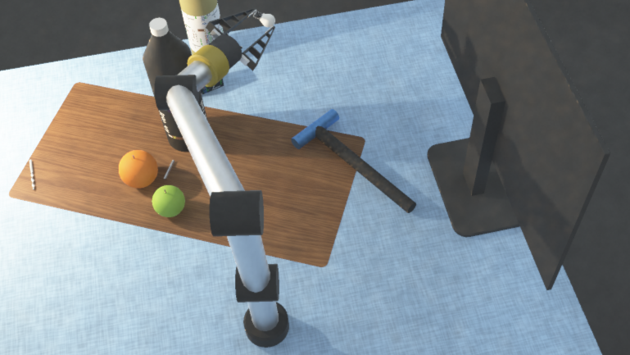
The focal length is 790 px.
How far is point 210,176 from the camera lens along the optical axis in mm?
1079

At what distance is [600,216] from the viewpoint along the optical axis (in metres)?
2.579

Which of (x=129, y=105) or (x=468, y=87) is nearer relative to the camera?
(x=468, y=87)

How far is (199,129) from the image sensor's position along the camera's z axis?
118.1cm

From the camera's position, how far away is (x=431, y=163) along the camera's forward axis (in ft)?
5.118

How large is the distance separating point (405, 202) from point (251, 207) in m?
0.551

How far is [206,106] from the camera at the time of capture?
5.518ft

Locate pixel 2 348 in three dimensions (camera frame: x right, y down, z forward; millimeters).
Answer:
(-542, 297, 1383)

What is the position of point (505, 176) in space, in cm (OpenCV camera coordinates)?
(33.2, -0.1, 137.0)

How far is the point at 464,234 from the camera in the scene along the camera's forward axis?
1463 millimetres

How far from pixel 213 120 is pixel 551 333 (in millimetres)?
794

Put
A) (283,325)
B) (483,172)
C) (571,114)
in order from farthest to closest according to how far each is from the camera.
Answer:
(483,172), (283,325), (571,114)

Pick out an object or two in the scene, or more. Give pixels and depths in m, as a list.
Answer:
- hammer (351, 157): 1.558 m
- monitor (514, 125): 1.276 m

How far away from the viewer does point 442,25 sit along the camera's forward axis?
5.193ft

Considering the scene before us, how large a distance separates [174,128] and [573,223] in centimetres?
79.5

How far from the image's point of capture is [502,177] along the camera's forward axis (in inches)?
54.66

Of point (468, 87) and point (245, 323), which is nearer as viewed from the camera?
point (245, 323)

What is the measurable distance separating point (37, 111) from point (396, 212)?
0.795 metres
